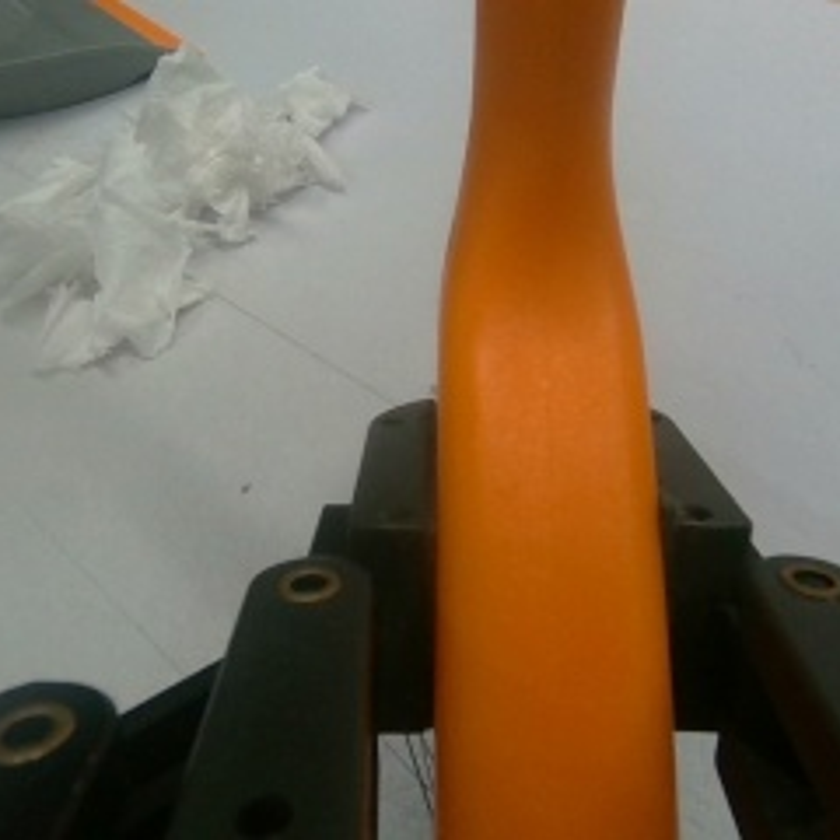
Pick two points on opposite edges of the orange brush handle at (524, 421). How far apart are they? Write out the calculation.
Actual span ≈ 2.2 cm
Edge pixels: (443, 424), (649, 417)
Span in pixels = √((649 - 443)² + (424 - 417)²) = 206 px
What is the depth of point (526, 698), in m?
0.07
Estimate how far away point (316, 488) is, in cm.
21.4
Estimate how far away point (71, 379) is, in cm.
24.9
